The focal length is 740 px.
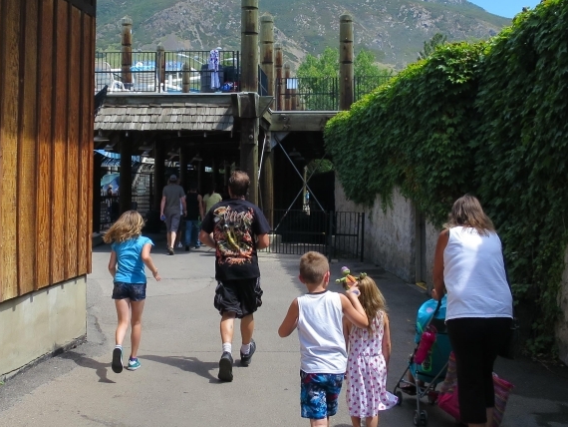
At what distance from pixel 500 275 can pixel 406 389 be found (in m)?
1.51

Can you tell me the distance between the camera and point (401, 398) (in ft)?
19.1

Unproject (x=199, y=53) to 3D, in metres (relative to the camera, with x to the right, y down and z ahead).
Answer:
(-2.75, -5.23, 23.91)

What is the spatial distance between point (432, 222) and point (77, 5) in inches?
224

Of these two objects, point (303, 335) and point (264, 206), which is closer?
point (303, 335)

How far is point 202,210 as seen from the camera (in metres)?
20.3

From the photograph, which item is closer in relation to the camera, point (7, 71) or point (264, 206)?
point (7, 71)

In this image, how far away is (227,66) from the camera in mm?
21015

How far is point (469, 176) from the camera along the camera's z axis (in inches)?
368

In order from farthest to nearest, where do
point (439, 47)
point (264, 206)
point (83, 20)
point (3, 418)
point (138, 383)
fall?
point (264, 206), point (439, 47), point (83, 20), point (138, 383), point (3, 418)

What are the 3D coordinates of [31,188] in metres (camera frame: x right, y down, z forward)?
(-2.13, -0.22, 6.21)

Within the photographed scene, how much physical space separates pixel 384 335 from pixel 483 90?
4.64 meters

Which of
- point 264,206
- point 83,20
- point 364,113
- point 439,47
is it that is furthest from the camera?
point 264,206

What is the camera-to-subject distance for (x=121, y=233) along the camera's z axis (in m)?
6.62

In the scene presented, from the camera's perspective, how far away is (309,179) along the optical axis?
27.3 metres

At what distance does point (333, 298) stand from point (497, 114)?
4.62 metres

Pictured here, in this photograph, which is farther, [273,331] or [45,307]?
[273,331]

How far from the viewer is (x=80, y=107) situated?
7318 mm

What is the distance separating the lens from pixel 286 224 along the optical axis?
2000 centimetres

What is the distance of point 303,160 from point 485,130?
74.4 feet

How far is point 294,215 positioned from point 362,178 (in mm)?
4379

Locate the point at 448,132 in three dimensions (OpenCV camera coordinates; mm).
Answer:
(2104, -1042, 9473)

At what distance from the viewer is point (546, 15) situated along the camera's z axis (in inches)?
264
